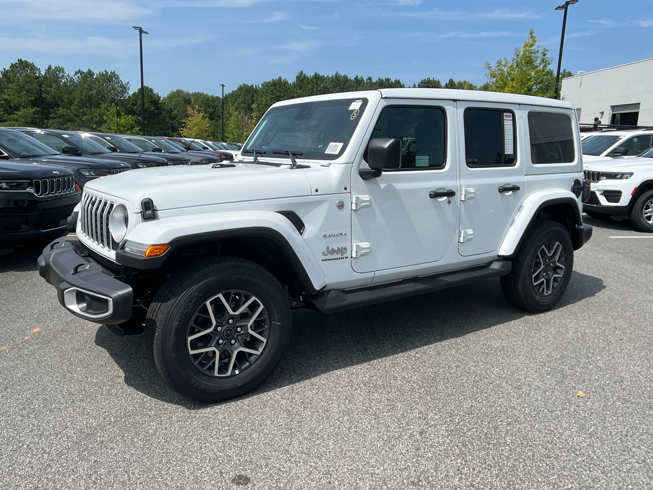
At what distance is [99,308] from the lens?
2.76 m

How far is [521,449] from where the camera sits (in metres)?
2.63

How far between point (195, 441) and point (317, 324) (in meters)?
1.89

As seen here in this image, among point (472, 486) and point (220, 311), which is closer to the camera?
point (472, 486)

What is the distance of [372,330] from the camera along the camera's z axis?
429cm

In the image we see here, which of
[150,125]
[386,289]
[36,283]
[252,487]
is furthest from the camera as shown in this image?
[150,125]

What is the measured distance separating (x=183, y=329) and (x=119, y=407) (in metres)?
0.71

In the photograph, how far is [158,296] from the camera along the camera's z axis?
287 centimetres

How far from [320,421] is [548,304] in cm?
293

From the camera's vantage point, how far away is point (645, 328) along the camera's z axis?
4.43m

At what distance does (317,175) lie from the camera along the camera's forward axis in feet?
10.7

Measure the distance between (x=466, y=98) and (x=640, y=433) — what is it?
2.66m

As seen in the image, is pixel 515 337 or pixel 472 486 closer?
pixel 472 486

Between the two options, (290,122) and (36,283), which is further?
(36,283)

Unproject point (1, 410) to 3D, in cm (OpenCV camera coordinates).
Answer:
(-197, 100, 293)

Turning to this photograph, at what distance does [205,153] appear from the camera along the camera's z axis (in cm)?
1479

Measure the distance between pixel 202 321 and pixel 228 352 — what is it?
0.85ft

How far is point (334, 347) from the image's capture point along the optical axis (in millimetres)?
3928

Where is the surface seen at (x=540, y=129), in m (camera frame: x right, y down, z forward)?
(2.01, -1.09, 4.55)

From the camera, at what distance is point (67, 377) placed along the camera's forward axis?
11.0ft

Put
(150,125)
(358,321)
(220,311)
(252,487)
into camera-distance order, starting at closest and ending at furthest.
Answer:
(252,487) → (220,311) → (358,321) → (150,125)

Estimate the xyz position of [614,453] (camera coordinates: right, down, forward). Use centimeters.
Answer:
(155, 112, 261)

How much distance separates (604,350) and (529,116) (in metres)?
2.14
